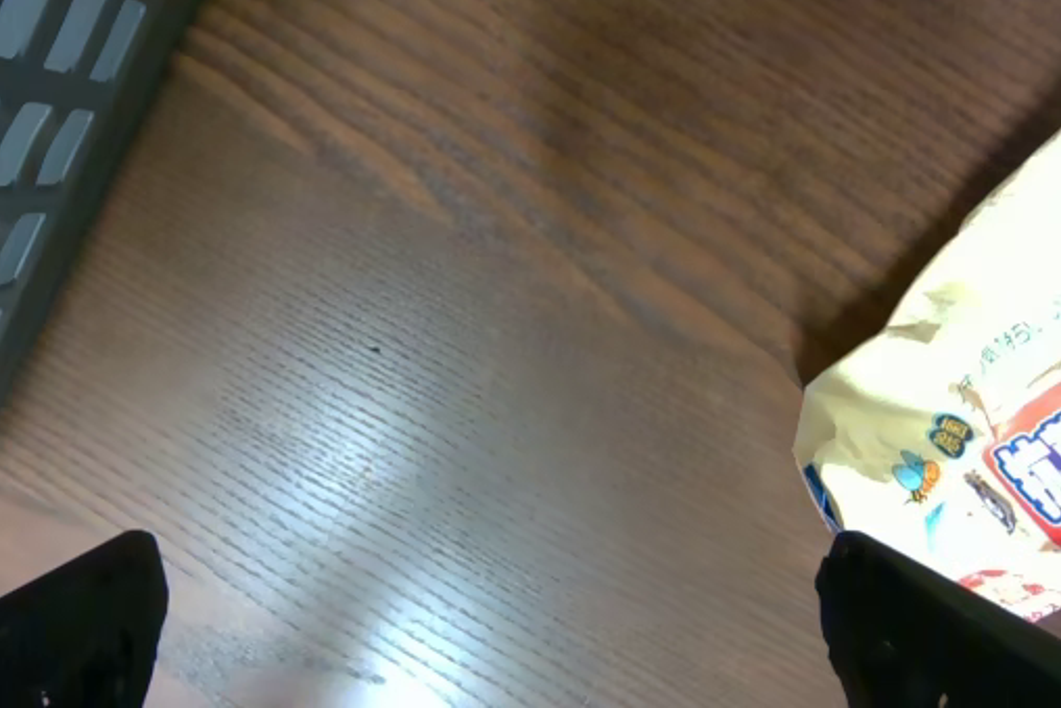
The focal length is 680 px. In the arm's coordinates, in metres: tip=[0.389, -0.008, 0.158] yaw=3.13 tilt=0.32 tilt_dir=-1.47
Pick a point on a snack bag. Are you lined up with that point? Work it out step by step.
Snack bag: at (970, 447)
Going straight down, the gripper lands at: (498, 363)
Error right in the picture ≈ 0.156 m
Error up in the picture ≈ -0.020 m
Picture right, in the arm's axes = (cos(yaw), sin(yaw)) = (cos(3.13), sin(3.13)) = (-1.000, 0.012)
Picture up, in the arm's axes = (-sin(yaw), cos(yaw)) = (-0.012, -1.000)
Move = error right * picture right + error up * picture up = 0.156 * (-1.000, 0.012) + (-0.020) * (-0.012, -1.000) = (-0.156, 0.022) m
Target = tip + move = (0.389, -0.008) + (-0.156, 0.022) = (0.233, 0.014) m
Distance to move = sqrt((-0.156)^2 + 0.022^2) = 0.158 m
Lined up (within 0.02 m)? 0.158 >= 0.02, so no
